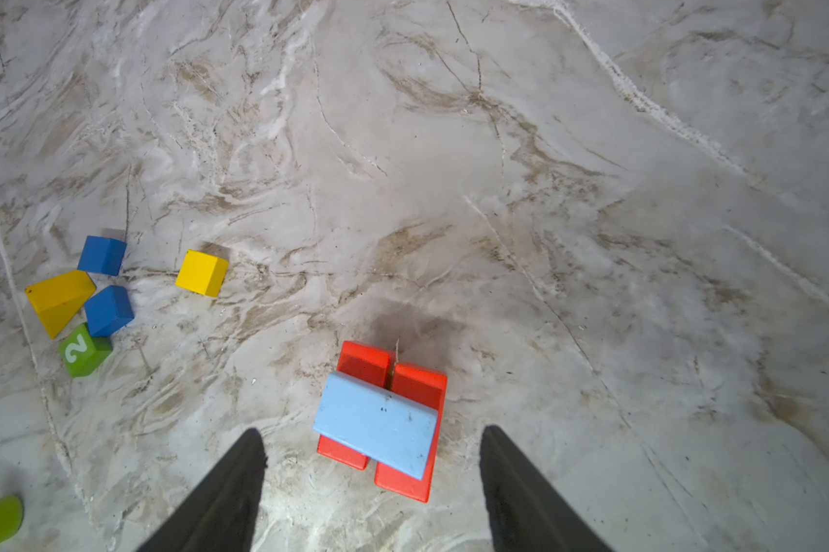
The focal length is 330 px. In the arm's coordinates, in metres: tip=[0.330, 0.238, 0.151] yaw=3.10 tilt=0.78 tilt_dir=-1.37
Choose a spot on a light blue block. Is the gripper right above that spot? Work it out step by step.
Light blue block: pixel (371, 419)
Spot straight below the gripper: (404, 408)
Offset right in the image ≈ -0.018 m
Offset up in the image ≈ -0.006 m
Image right, in the arm's axes = (cos(yaw), sin(yaw)) = (cos(3.10), sin(3.10)) = (-0.999, 0.042)
Image up, in the arm's axes = (-sin(yaw), cos(yaw)) = (-0.042, -0.999)
Move = offset right × image right + offset up × image up = -0.018 × (-0.999, 0.042) + (-0.006) × (-0.042, -0.999) = (0.018, 0.005) m
Target = tip + move = (0.330, 0.238) + (0.018, 0.005) = (0.348, 0.243) m
Length of the move = √(0.018² + 0.005²) = 0.019 m
Lined up (within 0.02 m)? 0.019 < 0.02, so yes
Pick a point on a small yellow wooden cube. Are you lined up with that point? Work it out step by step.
Small yellow wooden cube: pixel (202, 271)
Spot straight below the gripper: (404, 408)
Offset right in the image ≈ -0.165 m
Offset up in the image ≈ 0.086 m
Image right, in the arm's axes = (cos(yaw), sin(yaw)) = (cos(3.10), sin(3.10)) = (-0.999, 0.042)
Image up, in the arm's axes = (-sin(yaw), cos(yaw)) = (-0.042, -0.999)
Move = offset right × image right + offset up × image up = -0.165 × (-0.999, 0.042) + 0.086 × (-0.042, -0.999) = (0.161, -0.093) m
Target = tip + move = (0.330, 0.238) + (0.161, -0.093) = (0.491, 0.145) m
Length of the move = √(0.161² + (-0.093)²) = 0.186 m
Lined up (within 0.02 m)? 0.186 ≥ 0.02, so no
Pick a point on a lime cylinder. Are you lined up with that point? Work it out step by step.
Lime cylinder: pixel (2, 512)
Spot straight below the gripper: (404, 408)
Offset right in the image ≈ -0.324 m
Offset up in the image ≈ -0.083 m
Image right, in the arm's axes = (cos(yaw), sin(yaw)) = (cos(3.10), sin(3.10)) = (-0.999, 0.042)
Image up, in the arm's axes = (-sin(yaw), cos(yaw)) = (-0.042, -0.999)
Move = offset right × image right + offset up × image up = -0.324 × (-0.999, 0.042) + (-0.083) × (-0.042, -0.999) = (0.327, 0.069) m
Target = tip + move = (0.330, 0.238) + (0.327, 0.069) = (0.657, 0.307) m
Length of the move = √(0.327² + 0.069²) = 0.334 m
Lined up (within 0.02 m)? 0.334 ≥ 0.02, so no
